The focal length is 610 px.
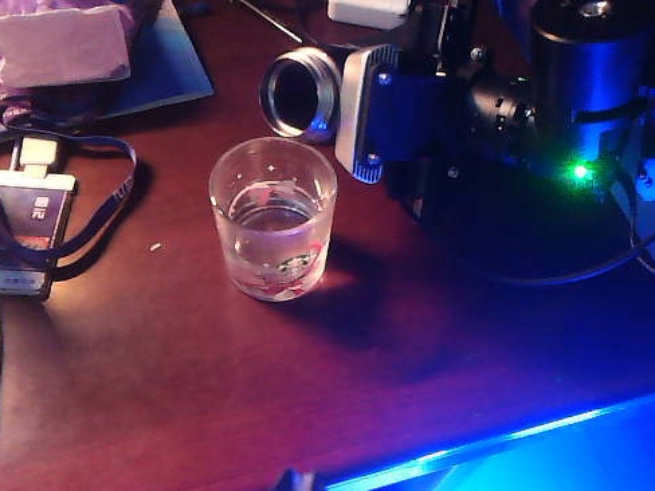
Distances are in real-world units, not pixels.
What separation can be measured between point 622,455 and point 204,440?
1.08 metres

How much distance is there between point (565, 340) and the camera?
432 millimetres

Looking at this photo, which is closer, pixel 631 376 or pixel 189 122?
pixel 631 376

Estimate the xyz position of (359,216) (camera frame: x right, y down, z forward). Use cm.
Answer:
(2.5, -2.3, 48.1)

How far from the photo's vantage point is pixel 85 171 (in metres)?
0.49

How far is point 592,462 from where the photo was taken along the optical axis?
1176 mm

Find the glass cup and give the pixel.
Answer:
(273, 236)

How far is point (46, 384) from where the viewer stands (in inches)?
15.63

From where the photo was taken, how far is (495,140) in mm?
368

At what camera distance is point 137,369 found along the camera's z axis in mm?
405

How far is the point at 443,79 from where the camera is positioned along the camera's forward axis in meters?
0.36

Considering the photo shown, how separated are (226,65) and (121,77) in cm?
9.8

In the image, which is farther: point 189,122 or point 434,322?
point 189,122

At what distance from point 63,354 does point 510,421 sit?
29.5 cm

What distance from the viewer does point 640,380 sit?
41.9 centimetres

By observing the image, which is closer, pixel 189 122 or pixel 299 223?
pixel 299 223

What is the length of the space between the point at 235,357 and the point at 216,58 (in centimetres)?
29.6

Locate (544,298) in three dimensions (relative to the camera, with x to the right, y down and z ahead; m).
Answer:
(0.163, 0.040, 0.450)

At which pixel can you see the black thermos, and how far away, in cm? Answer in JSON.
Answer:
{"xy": [301, 94], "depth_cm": 36.2}
